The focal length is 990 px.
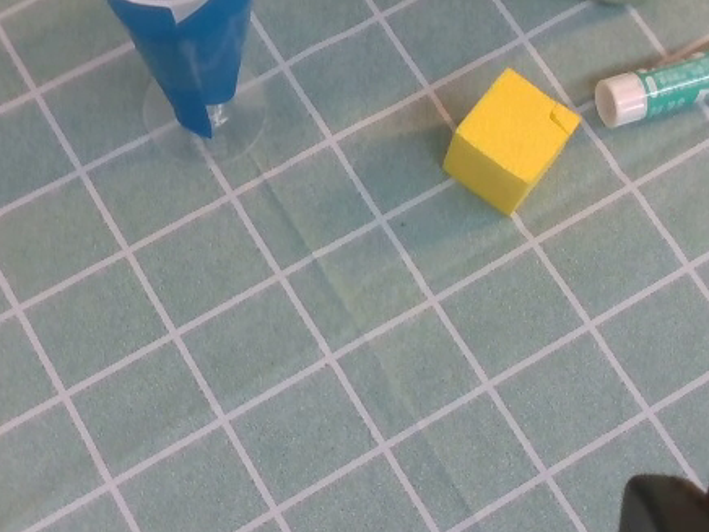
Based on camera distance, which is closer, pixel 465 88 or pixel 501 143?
pixel 501 143

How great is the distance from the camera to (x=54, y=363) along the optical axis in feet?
1.260

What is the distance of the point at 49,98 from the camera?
16.54 inches

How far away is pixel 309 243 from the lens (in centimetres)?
40.0

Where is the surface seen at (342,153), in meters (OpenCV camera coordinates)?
(-0.005, -0.046, 0.411)

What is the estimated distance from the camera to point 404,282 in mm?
397

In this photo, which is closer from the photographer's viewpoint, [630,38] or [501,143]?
[501,143]

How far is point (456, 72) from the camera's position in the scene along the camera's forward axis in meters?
0.424

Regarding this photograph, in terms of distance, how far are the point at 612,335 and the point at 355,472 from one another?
0.115m

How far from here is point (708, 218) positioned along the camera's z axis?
1.348 feet

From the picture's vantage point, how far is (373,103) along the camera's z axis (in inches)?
16.44

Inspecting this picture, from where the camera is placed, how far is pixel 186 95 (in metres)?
0.374

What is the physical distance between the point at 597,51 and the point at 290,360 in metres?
0.187

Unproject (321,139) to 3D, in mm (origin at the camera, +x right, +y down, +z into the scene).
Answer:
(-14, -53, 412)

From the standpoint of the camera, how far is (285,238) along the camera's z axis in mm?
401

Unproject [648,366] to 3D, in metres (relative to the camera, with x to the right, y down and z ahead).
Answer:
(0.115, 0.040, 0.392)

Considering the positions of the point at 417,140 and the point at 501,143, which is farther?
the point at 417,140

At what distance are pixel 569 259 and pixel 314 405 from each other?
0.119 metres

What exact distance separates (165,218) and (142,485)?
10.8cm

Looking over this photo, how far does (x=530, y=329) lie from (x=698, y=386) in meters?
0.067
